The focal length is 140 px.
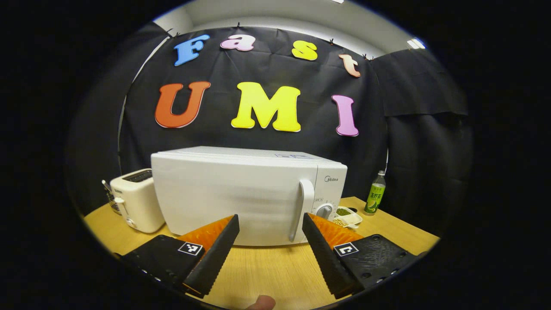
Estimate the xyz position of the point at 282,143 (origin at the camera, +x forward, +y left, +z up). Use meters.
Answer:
(0.678, -0.041, 0.074)

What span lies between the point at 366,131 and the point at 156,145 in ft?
4.131

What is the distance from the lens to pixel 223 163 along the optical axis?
0.215 meters

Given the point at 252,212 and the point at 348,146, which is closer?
the point at 252,212

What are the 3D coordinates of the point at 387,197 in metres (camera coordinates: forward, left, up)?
(0.723, -0.848, -0.345)

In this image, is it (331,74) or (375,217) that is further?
(331,74)

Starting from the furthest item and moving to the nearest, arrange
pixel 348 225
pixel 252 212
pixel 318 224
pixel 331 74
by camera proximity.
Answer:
1. pixel 331 74
2. pixel 348 225
3. pixel 252 212
4. pixel 318 224

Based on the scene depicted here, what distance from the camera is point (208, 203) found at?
220 mm

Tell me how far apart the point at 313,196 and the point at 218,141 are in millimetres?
540

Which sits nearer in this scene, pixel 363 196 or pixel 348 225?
pixel 348 225

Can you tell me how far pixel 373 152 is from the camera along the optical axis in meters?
0.777

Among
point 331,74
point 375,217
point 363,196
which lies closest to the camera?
point 375,217

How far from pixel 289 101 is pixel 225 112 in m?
0.338

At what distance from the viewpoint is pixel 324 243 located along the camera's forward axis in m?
0.077

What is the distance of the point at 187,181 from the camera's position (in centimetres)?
20.8

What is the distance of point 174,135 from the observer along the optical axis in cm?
54.9

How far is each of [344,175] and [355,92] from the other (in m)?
0.825

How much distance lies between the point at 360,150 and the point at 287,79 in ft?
2.179

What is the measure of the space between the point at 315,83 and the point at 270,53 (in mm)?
353

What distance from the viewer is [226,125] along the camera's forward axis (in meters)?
0.616

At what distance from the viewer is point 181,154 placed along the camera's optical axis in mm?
216

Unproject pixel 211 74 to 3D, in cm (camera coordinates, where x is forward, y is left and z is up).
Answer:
(56.4, 33.7, 50.4)

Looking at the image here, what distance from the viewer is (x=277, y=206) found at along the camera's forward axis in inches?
9.59
